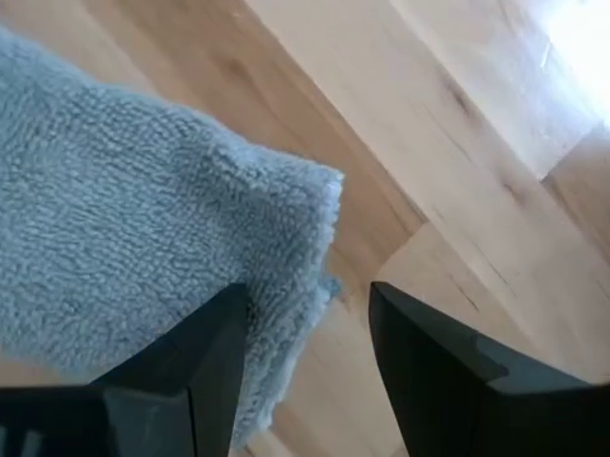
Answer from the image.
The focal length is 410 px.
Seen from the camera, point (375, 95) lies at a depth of 14.9 cm.
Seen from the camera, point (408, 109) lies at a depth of 15.1 cm.
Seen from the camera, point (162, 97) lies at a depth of 13.2 cm.
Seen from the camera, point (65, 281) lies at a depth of 11.2 cm.
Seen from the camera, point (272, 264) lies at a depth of 11.7 cm.
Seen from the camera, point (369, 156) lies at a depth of 14.6 cm.
